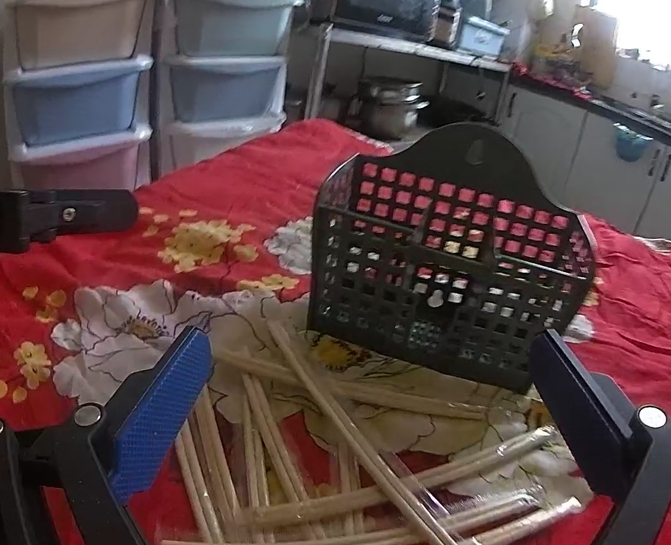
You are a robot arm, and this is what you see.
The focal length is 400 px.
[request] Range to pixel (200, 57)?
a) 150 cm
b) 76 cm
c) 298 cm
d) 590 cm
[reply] b
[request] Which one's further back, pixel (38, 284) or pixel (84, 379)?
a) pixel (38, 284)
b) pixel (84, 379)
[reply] a
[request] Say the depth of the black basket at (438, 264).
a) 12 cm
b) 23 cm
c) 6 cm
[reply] b
